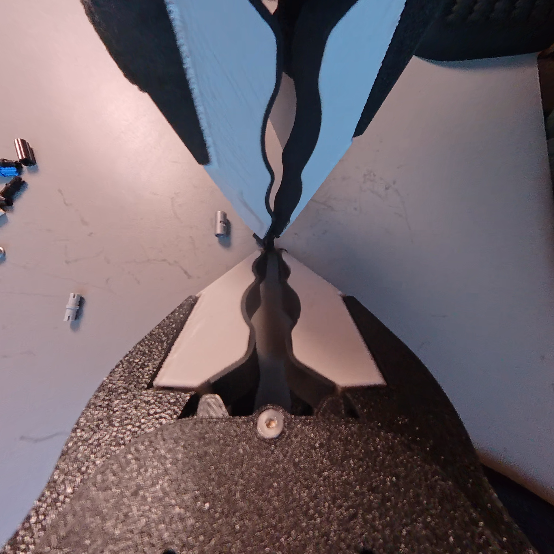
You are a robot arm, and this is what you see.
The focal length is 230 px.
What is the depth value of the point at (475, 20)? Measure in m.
~0.199 meters
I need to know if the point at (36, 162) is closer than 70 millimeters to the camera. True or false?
false
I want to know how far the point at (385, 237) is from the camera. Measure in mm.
~167 millimeters
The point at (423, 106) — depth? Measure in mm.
~199 millimeters
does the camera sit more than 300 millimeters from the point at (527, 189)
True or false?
false
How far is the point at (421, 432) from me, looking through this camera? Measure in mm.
~54 millimeters
